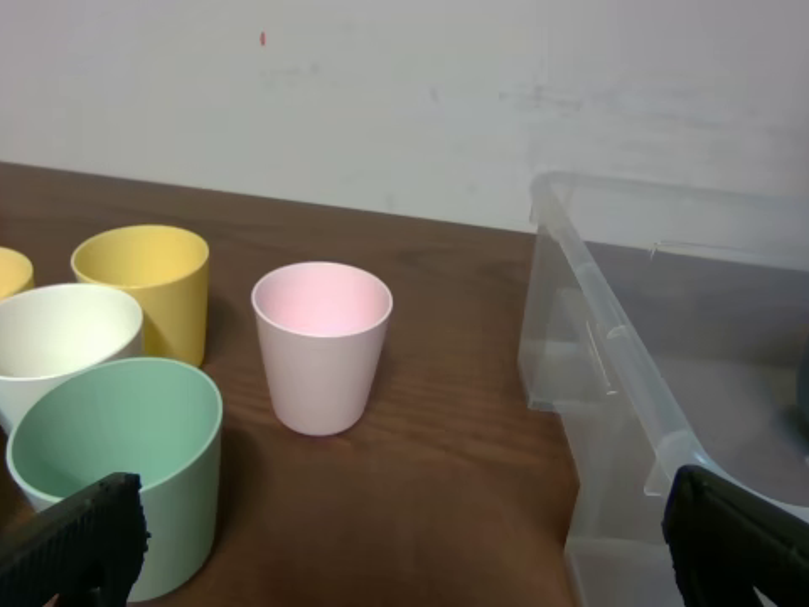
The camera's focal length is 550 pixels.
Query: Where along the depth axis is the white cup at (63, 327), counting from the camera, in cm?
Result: 29.1 cm
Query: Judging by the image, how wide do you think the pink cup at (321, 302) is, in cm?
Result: 6.7 cm
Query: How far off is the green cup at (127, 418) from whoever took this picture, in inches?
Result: 10.0 in
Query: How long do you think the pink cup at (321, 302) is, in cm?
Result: 10.3 cm
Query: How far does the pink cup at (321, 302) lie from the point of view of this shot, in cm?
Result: 34.2 cm
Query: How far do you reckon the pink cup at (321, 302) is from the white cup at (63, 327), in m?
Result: 0.142 m
